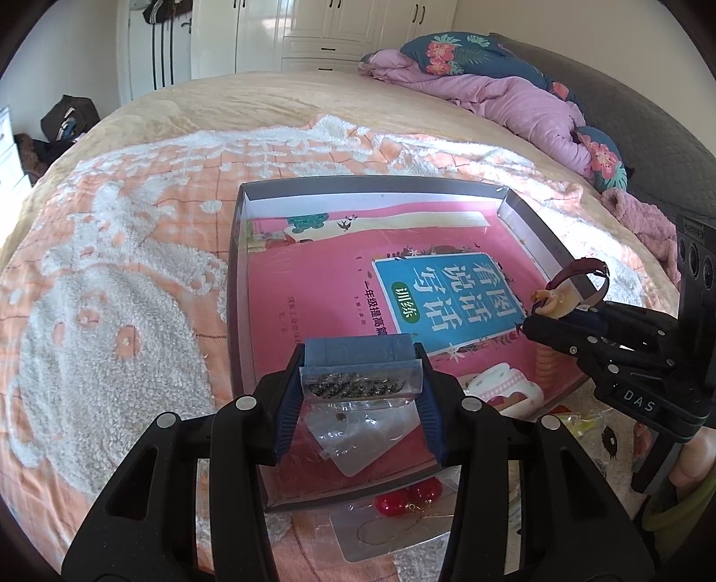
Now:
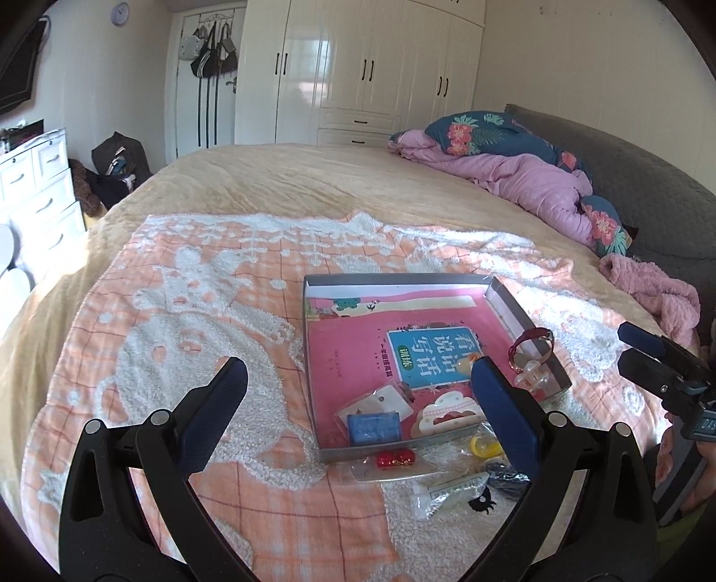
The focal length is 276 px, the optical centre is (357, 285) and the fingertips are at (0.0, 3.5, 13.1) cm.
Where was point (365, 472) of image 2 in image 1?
[359, 528]
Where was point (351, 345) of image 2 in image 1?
[316, 286]
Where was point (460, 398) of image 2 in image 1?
[505, 373]
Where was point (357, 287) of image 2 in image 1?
[322, 197]
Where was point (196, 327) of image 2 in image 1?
[98, 286]
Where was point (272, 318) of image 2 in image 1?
[196, 255]
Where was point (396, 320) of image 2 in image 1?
[384, 243]
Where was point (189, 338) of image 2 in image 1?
[88, 305]
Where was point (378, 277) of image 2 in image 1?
[353, 181]
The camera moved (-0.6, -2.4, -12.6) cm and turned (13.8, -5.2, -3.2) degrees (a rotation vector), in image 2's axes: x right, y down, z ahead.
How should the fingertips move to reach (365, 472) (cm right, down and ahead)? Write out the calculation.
In image 1: (359, 528)
Lens distortion: too large to triangulate
Estimated depth: about 18.7 cm
Right of the camera: about 0.7 cm
Down from the camera: about 15.1 cm
From the fingertips = (right, down, depth) - fingertips = (0.7, 15.1, 18.7) - (0.0, 3.5, 13.1) = (0.7, 11.6, 5.6) cm
Between the fingers? no
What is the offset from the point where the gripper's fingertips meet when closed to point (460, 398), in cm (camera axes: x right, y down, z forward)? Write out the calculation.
In image 1: (505, 373)
Lens distortion: noticeable, but triangulation still works here
Without the rotation = (505, 373) rotated by (-13.8, 5.2, 3.2) degrees = (552, 473)
Parallax in x = 552 - 460 = 92 px
Pixels from centre = 552 - 357 = 195 px
Depth = (focal length * move right - pixels from centre * move ahead) / parallax = (276 * (-0.6) - 195 * (-12.6)) / 92 = (-165.6 - (-2457)) / 92 = 2291.4 / 92 = 24.9 cm
Right of the camera: about 10.4 cm
Down from the camera: about 11.4 cm
From the fingertips = (right, down, depth) - fingertips = (10.4, 11.4, 24.9) - (0.0, 3.5, 13.1) = (10.4, 7.9, 11.8) cm
Between the fingers? no
